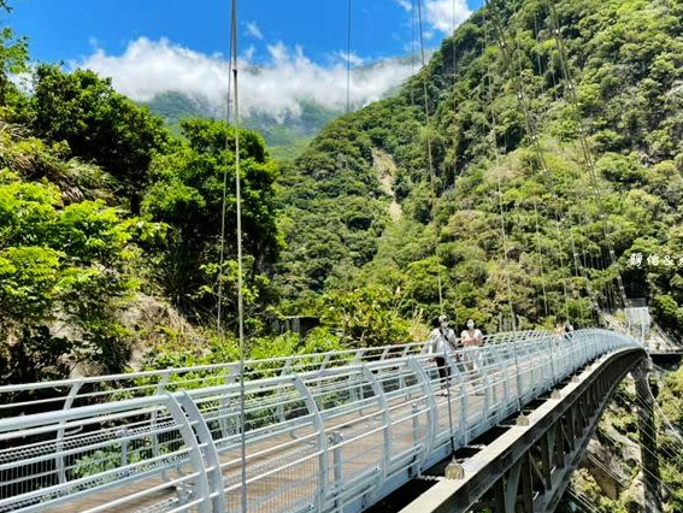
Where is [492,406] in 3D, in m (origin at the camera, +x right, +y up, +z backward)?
(1.83, -1.82, -6.68)

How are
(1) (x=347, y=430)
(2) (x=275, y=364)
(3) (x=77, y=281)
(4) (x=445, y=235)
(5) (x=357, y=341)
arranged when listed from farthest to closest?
(4) (x=445, y=235) → (5) (x=357, y=341) → (2) (x=275, y=364) → (3) (x=77, y=281) → (1) (x=347, y=430)

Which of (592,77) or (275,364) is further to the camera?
(592,77)

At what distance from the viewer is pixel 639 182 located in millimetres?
63117

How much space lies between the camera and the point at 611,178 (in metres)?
64.5

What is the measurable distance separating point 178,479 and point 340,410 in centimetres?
179

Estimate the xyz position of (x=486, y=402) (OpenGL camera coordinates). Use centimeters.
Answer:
(168, -170, -639)

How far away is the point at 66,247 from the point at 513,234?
5065cm

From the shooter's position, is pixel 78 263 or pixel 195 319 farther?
pixel 195 319

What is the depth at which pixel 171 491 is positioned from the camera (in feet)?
12.3

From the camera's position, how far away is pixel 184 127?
803 inches

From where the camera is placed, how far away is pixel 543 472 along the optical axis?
28.3 feet

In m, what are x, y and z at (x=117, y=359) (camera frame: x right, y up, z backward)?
(-4.59, -2.12, -11.53)

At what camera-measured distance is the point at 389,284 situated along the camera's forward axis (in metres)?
49.2

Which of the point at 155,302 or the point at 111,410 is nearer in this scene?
the point at 111,410

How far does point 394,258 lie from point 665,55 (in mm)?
45663

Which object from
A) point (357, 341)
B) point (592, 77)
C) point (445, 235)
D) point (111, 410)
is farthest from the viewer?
point (592, 77)

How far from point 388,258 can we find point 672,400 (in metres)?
32.3

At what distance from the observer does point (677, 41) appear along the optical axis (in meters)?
72.4

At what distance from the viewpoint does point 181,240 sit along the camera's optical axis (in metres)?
18.5

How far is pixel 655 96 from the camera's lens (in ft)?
226

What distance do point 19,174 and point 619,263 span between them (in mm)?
54363

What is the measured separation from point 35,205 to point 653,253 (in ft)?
187
